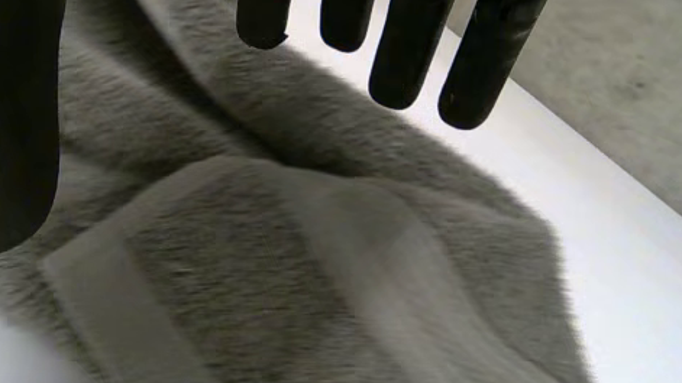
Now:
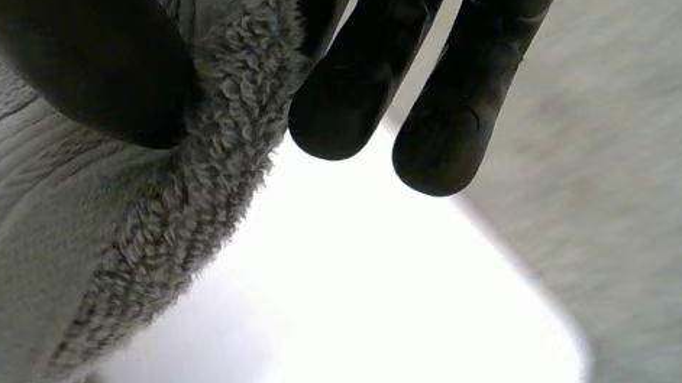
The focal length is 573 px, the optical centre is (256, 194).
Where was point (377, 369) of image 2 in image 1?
out of view
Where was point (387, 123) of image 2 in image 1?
[635, 176]
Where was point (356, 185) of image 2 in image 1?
[650, 244]
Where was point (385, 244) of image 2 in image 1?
out of view
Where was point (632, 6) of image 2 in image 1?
out of view
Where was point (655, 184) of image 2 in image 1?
out of view
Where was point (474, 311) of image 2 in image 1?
out of view
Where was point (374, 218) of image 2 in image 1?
out of view
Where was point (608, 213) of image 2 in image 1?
out of view
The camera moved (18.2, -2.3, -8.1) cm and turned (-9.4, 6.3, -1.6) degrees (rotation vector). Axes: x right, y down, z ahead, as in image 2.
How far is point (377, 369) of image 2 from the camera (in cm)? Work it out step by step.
In image 1: out of view, so can't triangulate
Depth ≈ 45.8 cm
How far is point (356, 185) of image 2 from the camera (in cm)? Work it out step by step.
In image 1: (650, 244)
Lens distortion: small
Without the rotation = (650, 244) rotated by (9.4, -6.3, 1.6) degrees = (562, 159)
Parallax in x = 562 − 356 = 206 px
Pixels from centre = 562 − 256 = 306 px
Depth = (focal length × move right − pixels from centre × move ahead) ÷ parallax = (573 × 18.2 − 306 × (-8.1)) ÷ 206 = (10428.6 − (-2478.6)) ÷ 206 = 12907.2 ÷ 206 = 62.7 cm
